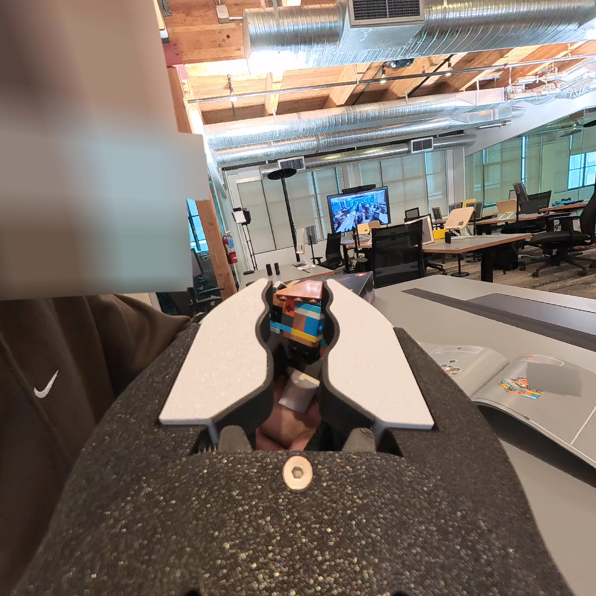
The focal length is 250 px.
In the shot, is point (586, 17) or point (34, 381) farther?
point (586, 17)

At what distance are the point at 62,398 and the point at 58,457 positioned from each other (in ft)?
0.152

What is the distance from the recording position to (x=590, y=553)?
0.153 m

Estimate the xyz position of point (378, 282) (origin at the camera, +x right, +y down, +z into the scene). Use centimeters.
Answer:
(78.0, -14.5, 241.1)

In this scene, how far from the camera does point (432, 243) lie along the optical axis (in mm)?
2659

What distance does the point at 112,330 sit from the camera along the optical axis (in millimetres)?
313

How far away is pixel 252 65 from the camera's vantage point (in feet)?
7.558

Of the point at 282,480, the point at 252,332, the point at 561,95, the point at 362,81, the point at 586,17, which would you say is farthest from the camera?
the point at 561,95

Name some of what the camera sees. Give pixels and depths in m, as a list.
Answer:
- open booklet [503, 377]: 0.270 m
- worktop [546, 490]: 0.189 m

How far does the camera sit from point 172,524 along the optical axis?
0.043 m

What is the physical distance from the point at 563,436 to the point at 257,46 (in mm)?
2953

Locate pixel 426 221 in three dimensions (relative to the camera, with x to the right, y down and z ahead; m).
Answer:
(1.301, -0.779, 2.534)

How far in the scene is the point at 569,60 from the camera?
369.2 cm

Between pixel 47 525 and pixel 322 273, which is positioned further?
pixel 322 273

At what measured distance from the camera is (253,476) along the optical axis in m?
0.049

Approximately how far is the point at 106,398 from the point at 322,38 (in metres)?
3.003

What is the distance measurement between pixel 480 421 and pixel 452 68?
5970 mm

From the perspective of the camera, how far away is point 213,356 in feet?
0.264
